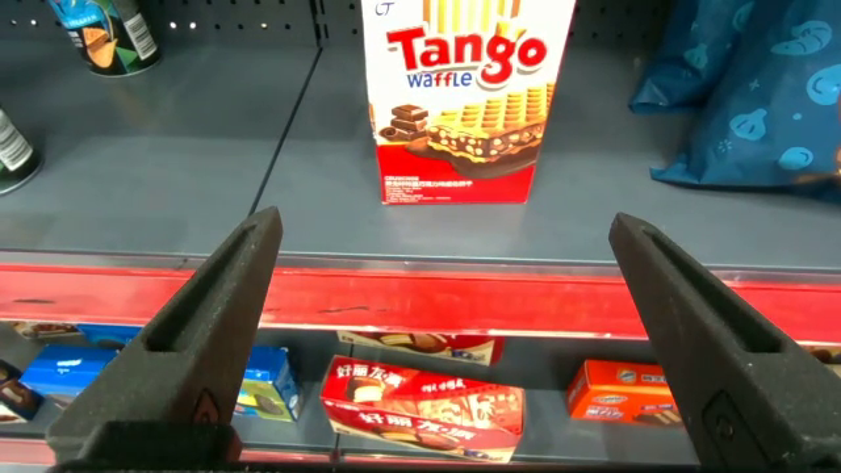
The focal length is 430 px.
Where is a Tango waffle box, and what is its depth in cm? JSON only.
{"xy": [463, 54], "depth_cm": 21.4}
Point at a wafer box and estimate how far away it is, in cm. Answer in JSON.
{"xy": [618, 393], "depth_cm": 52.1}
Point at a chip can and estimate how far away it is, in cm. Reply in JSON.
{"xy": [107, 26], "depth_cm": 37.5}
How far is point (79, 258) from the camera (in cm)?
25.4
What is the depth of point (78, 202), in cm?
28.6
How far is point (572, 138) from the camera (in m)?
0.333
